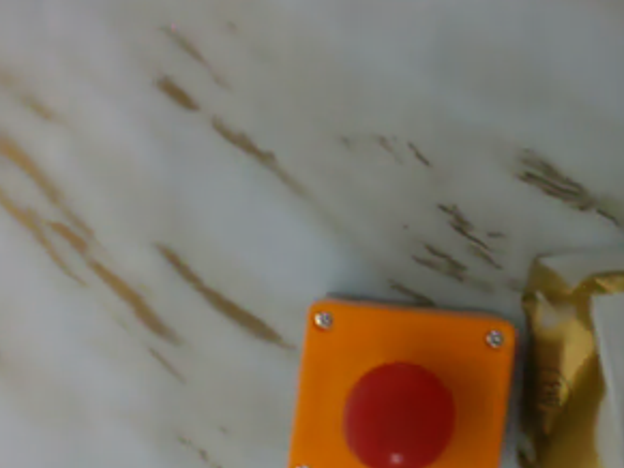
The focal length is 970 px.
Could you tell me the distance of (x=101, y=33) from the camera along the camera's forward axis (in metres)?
0.432

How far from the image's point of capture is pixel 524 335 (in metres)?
0.414

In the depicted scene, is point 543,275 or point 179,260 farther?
point 179,260

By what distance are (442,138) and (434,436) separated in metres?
0.141

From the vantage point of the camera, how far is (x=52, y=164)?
0.435 metres

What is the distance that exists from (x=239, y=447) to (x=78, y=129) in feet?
0.503

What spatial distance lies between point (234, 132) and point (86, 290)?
9.4 cm

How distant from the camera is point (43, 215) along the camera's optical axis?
436 mm

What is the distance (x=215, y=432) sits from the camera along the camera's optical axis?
42.8cm

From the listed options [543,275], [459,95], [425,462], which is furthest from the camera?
[459,95]

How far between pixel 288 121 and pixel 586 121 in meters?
0.129

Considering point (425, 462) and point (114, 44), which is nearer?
point (425, 462)

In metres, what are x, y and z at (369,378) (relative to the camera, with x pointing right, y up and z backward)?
(0.020, -0.050, -0.336)

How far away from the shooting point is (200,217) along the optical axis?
42.8 cm

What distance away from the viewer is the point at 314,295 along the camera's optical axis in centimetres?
42.3

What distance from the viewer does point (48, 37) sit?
435mm

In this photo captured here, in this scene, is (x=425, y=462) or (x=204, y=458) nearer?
(x=425, y=462)

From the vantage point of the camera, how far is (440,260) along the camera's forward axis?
41.7cm

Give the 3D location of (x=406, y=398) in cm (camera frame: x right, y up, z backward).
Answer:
(3.2, -5.7, -33.2)

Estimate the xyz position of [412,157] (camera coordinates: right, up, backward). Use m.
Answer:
(0.044, 0.033, -0.418)

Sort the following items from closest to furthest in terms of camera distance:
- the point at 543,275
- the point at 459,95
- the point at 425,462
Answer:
the point at 425,462 < the point at 543,275 < the point at 459,95

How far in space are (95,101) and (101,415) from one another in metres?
0.135

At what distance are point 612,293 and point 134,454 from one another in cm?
21.9
